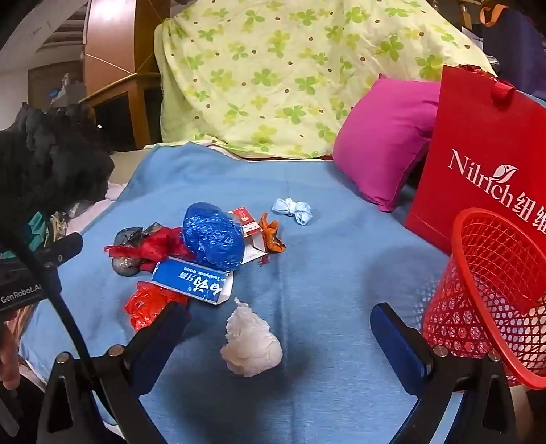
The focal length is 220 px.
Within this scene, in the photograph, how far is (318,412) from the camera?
15.2 centimetres

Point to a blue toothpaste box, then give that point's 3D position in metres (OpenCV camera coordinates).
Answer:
(193, 283), at (-0.093, 0.070, 0.240)

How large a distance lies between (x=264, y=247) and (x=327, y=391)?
0.216 meters

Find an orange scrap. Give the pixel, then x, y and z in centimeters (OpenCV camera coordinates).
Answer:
[271,235], at (-0.2, 2.0, 32.1)

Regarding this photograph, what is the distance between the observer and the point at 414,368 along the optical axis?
0.184 feet

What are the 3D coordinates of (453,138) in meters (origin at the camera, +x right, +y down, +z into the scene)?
(0.281, -0.139, 0.245)

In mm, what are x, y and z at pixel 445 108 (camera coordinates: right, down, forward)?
(270, -187, 240)

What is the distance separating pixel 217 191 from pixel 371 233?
383 mm

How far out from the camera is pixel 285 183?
0.572 metres

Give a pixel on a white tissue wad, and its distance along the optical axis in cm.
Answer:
(251, 344), 18.5 cm

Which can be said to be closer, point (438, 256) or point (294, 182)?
point (438, 256)

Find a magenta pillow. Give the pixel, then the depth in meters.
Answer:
(381,138), 0.437 meters

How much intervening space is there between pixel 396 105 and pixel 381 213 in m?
0.268

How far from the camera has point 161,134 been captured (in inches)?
41.56

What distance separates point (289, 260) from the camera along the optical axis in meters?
0.331

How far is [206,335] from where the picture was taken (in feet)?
0.750

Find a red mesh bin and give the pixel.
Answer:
(497, 294)

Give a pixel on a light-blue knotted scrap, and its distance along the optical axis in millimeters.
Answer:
(293, 210), 418 millimeters

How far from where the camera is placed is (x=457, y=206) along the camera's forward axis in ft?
0.899

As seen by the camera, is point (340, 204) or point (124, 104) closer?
point (340, 204)

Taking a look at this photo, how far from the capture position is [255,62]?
84.5 cm

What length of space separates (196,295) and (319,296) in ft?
0.507

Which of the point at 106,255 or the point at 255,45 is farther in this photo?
the point at 255,45
